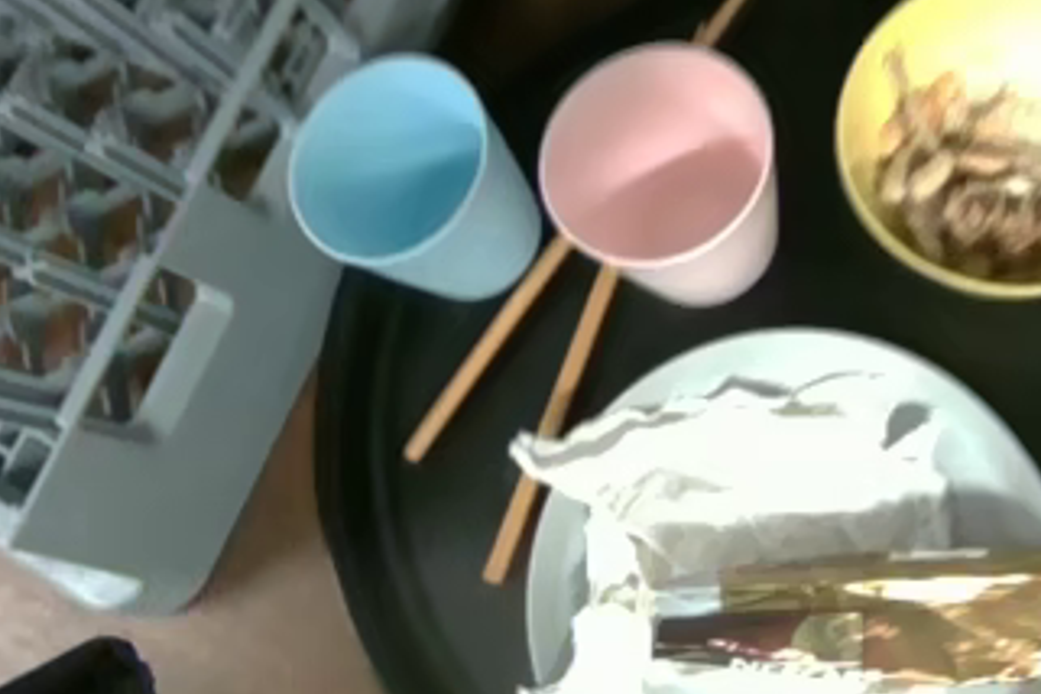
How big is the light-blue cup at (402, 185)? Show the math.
Real size ≈ 9.2 cm
Opposite edges: (343, 80), (466, 297)
Size in the image = √((466 - 343)² + (297 - 80)²) = 249 px
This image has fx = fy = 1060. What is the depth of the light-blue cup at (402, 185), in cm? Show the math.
Distance = focal length · real size / size in the image = 1060 · 9.2 / 249 = 39.2 cm
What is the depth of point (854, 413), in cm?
37.7
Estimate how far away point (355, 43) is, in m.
0.411
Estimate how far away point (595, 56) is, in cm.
45.4
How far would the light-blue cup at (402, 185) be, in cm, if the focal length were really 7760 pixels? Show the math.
Distance = focal length · real size / size in the image = 7760 · 9.2 / 249 = 286.7 cm
